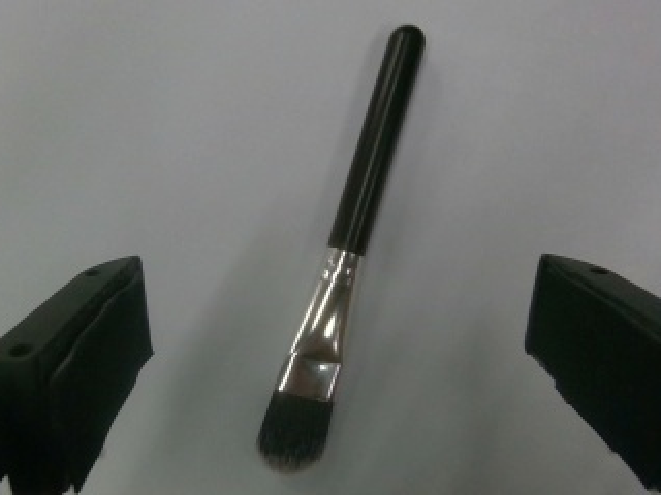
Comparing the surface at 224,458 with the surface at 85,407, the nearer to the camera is the surface at 85,407.
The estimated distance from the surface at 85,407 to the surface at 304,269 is 8.5 cm.
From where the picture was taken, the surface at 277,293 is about 14.3 cm away.
